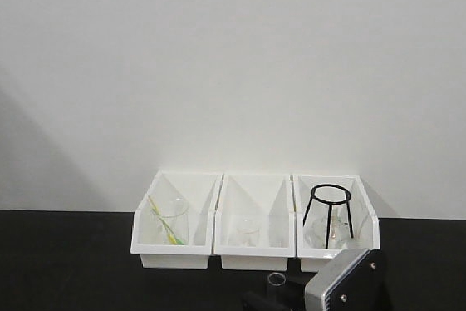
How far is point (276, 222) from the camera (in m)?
0.967
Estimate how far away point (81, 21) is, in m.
0.837
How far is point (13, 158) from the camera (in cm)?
96.6
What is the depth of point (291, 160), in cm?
94.1
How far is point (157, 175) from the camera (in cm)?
96.1
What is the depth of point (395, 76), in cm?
86.1
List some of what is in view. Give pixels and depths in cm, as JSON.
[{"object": "small clear glass beaker", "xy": [248, 229], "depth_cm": 92.7}, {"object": "black metal tripod stand", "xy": [340, 200], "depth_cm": 95.1}, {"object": "clear glass flask", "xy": [337, 239], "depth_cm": 88.2}]
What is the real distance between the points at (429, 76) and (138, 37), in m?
0.612
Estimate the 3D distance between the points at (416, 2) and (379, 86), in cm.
17.2
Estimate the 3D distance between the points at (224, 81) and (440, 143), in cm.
49.9
